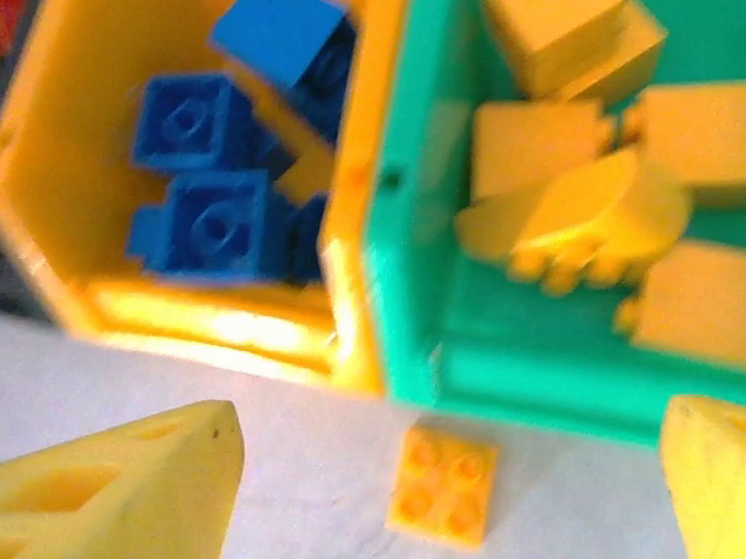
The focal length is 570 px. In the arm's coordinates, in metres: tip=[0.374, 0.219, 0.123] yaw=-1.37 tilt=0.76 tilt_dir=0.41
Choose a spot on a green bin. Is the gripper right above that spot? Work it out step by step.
Green bin: at (490, 379)
Where the gripper would land: (499, 405)
Gap right in the image ≈ -0.002 m
Gap up in the image ≈ 0.006 m
Image right, in the arm's axes = (cos(yaw), sin(yaw)) = (cos(-1.37), sin(-1.37)) = (0.199, -0.980)
Image up, in the arm's axes = (-sin(yaw), cos(yaw)) = (0.980, 0.199)
Move = gap right * image right + gap up * image up = -0.002 * (0.199, -0.980) + 0.006 * (0.980, 0.199) = (0.005, 0.003) m
New position = tip + move = (0.374, 0.219) + (0.005, 0.003) = (0.379, 0.222) m
Length of the move = sqrt(0.005^2 + 0.003^2) = 0.006 m
Lined up (within 0.02 m)? 0.006 < 0.02, so yes
